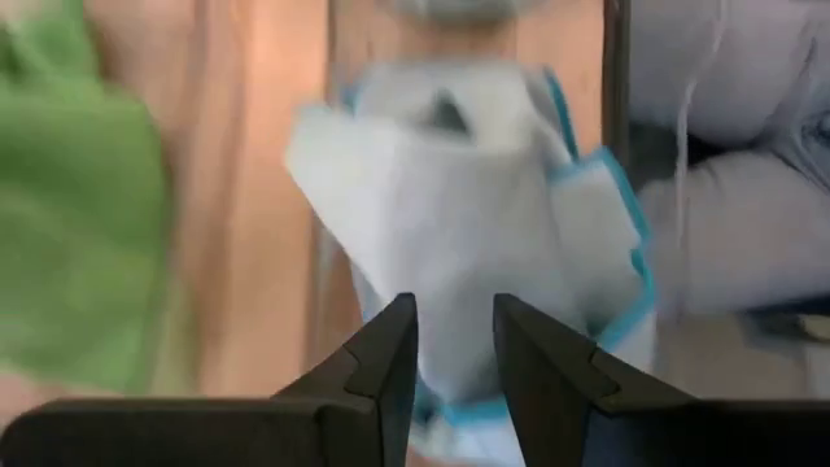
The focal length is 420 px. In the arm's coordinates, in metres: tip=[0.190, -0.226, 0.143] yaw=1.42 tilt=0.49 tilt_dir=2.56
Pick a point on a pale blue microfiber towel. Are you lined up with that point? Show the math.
Pale blue microfiber towel: at (454, 221)
Spot straight below the gripper: (431, 304)
Offset right in the picture ≈ 0.005 m
Offset up in the picture ≈ 0.026 m
Picture right, in the arm's axes = (cos(yaw), sin(yaw)) = (cos(1.42), sin(1.42)) = (0.150, 0.989)
Picture up, in the arm's axes = (-sin(yaw), cos(yaw)) = (-0.989, 0.150)
Move = offset right × picture right + offset up × picture up = 0.005 × (0.150, 0.989) + 0.026 × (-0.989, 0.150) = (-0.025, 0.009) m
Target = tip + move = (0.190, -0.226) + (-0.025, 0.009) = (0.165, -0.217) m
Distance to move = √((-0.025)² + 0.009²) = 0.027 m
Lined up (within 0.02 m)? 0.027 ≥ 0.02, so no
